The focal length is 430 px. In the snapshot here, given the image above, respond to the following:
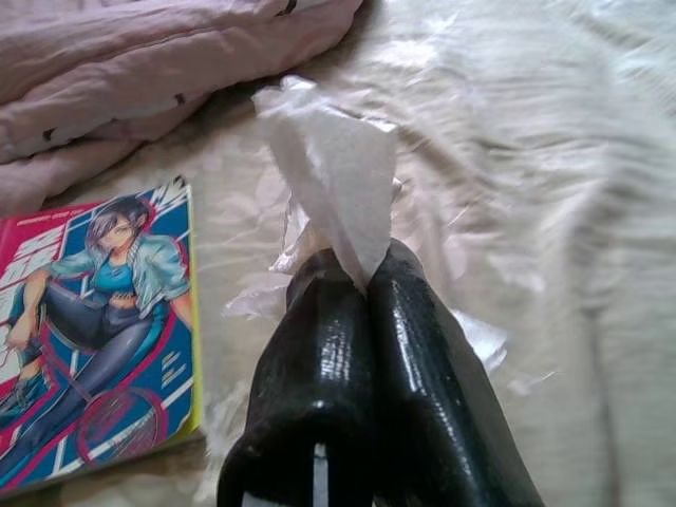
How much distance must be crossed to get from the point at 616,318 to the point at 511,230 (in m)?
0.088

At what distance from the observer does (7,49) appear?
0.355 metres

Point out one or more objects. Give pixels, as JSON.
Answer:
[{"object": "crumpled white tissue", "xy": [329, 175]}]

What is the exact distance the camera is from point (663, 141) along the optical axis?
0.363m

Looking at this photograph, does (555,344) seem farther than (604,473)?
Yes

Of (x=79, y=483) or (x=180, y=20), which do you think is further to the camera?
(x=180, y=20)

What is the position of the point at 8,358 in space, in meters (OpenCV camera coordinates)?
(-0.200, 0.065, 0.256)

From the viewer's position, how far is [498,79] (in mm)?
444

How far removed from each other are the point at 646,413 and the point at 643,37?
456mm

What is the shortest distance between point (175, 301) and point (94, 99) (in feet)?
0.711

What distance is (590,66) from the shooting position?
450mm

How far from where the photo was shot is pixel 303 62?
48.8 centimetres

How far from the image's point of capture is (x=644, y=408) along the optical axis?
0.224 metres

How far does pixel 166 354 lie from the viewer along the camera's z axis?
0.245 m

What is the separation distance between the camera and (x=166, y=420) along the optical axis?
21.9 cm

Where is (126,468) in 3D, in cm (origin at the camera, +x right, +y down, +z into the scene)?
(-10.9, 11.2, 21.7)

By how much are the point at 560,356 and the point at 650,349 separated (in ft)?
0.176

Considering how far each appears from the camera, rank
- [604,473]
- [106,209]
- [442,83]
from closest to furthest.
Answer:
[604,473] → [106,209] → [442,83]
